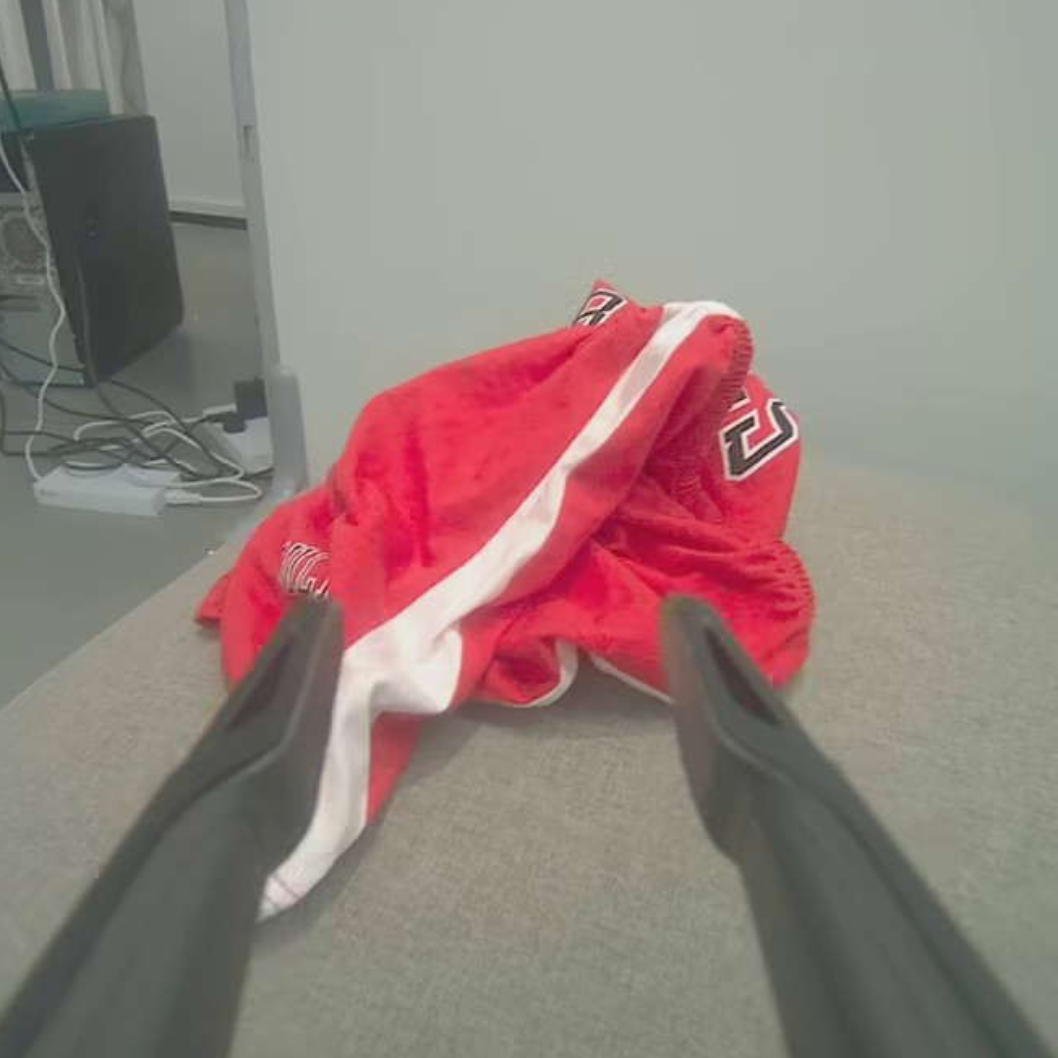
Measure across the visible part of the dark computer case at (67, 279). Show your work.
Actual size ≈ 45.0 cm
Endpoints: (43, 128), (84, 384)
Size in pixels = √((84 - 43)² + (384 - 128)²) = 259 px
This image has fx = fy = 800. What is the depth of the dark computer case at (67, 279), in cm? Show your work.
Distance from the camera = focal length · actual size / size in pixels = 800 · 45.0 / 259 = 139.0 cm
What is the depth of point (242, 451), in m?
1.33
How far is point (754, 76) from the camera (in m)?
0.66
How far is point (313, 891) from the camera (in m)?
0.23
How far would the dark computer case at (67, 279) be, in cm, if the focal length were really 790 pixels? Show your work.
Distance from the camera = focal length · actual size / size in pixels = 790 · 45.0 / 259 = 137.3 cm
